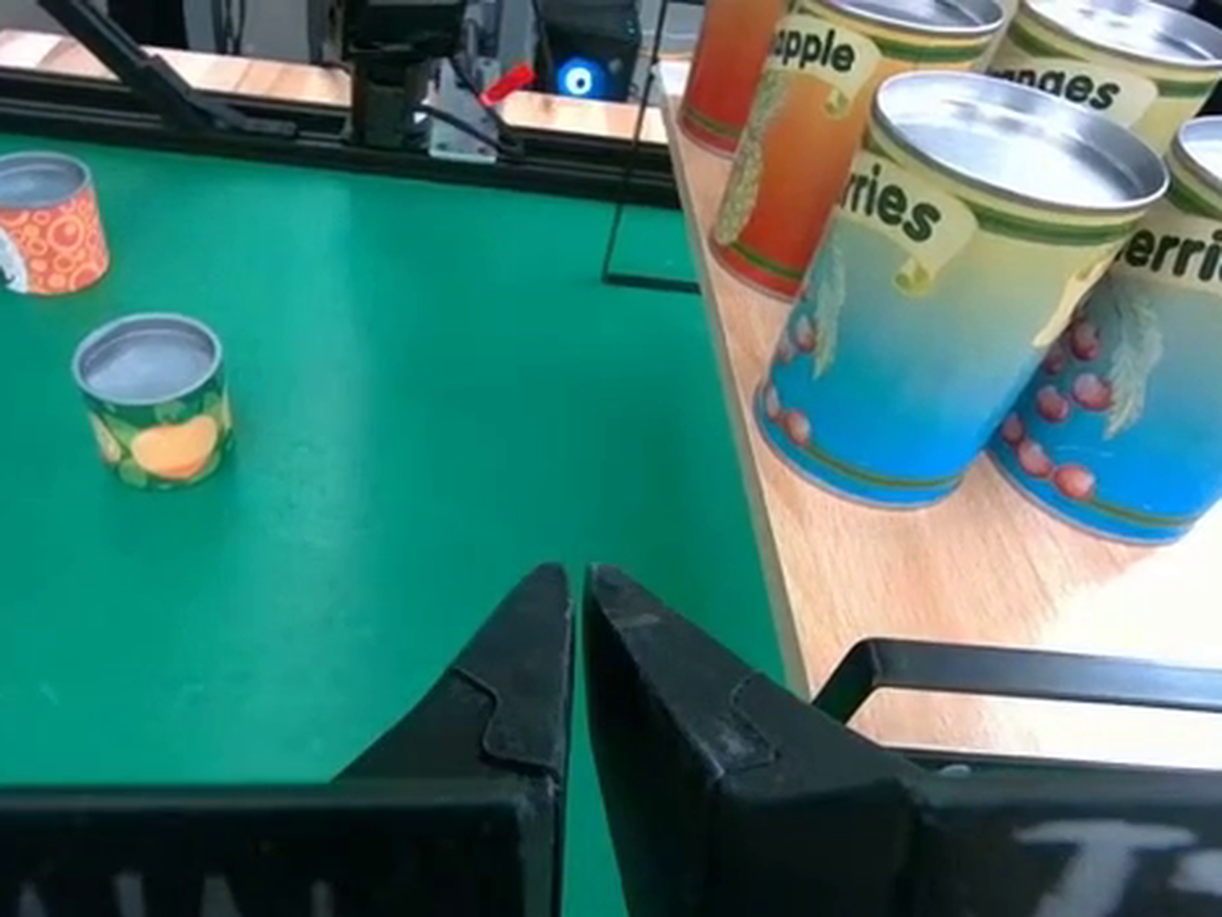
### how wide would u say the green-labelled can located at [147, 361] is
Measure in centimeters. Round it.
Around 6 cm

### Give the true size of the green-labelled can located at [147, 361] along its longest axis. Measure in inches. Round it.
Around 3 in

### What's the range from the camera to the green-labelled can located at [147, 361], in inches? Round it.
Around 15 in

